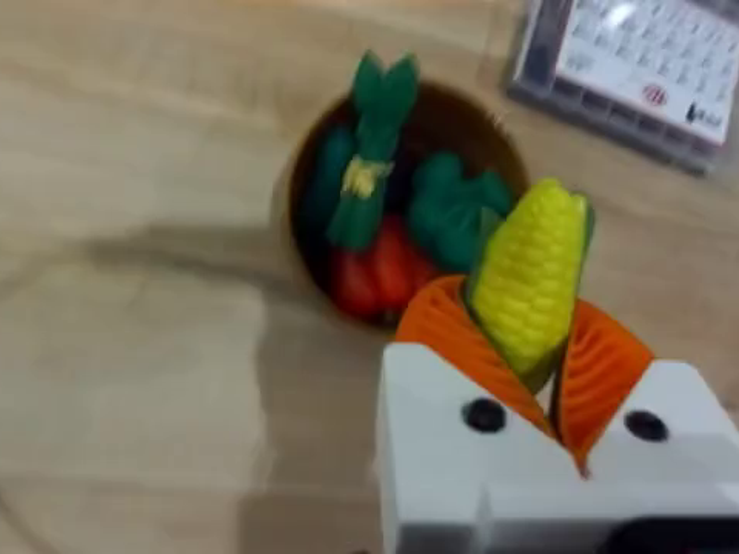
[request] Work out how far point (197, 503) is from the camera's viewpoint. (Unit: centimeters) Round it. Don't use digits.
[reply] Thirty-five centimetres.
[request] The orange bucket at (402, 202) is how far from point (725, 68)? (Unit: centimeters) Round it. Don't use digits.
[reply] Twenty-nine centimetres.
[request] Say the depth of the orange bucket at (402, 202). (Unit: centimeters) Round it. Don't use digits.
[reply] Thirty-four centimetres.
